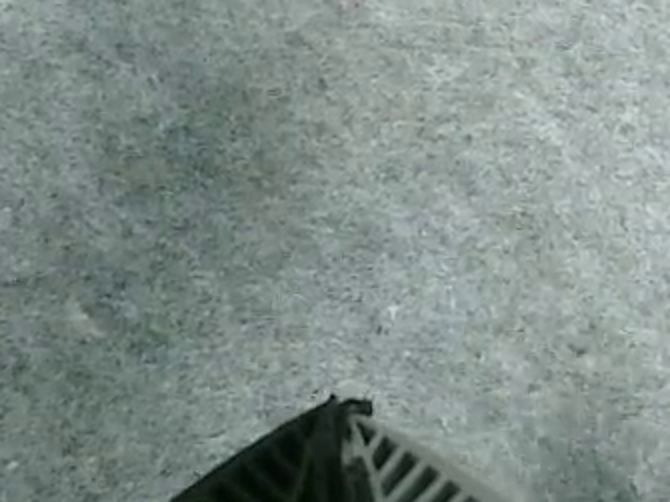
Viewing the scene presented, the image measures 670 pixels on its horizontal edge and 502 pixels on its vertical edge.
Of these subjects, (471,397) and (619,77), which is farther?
(619,77)

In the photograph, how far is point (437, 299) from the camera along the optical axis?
258 millimetres

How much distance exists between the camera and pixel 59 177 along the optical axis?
0.853 feet

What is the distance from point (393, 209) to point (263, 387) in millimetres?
66

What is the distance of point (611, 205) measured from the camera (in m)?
0.275

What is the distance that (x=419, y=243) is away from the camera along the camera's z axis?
26.4 centimetres

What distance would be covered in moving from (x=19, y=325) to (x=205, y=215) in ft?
0.188

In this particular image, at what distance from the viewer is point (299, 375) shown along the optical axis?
24.6cm

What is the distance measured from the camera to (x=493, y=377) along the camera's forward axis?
25.1 centimetres

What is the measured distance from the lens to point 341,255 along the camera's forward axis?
0.853ft

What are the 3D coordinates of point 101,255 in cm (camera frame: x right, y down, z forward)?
(-6.4, 0.1, 25.3)

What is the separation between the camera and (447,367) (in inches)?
9.88

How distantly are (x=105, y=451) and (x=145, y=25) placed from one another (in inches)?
5.05

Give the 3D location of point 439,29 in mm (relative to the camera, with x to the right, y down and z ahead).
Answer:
(33, -71, 292)

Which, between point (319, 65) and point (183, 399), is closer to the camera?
point (183, 399)

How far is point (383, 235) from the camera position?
10.38 inches

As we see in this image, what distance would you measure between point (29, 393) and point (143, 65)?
102 millimetres

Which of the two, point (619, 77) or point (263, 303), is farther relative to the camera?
point (619, 77)

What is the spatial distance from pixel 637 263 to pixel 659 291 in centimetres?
1.1

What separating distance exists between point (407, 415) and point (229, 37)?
128mm

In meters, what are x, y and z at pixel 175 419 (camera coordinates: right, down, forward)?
(-0.042, 0.044, 0.238)
